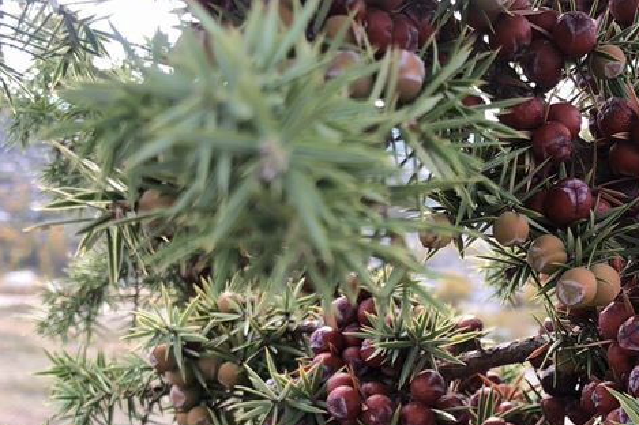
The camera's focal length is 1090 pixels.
Query: Estimate the distance from the camera to the thin branch fork @ (493,357). A rough figure will do.
Result: 33 centimeters or so.
Query: Estimate the distance from the camera to the spot at (375,410). A rough figure will do.
Result: 31 centimeters or so.
Query: Estimate the distance from the camera to the spot at (615,214). A rough figure will do.
Result: 28 centimeters or so.
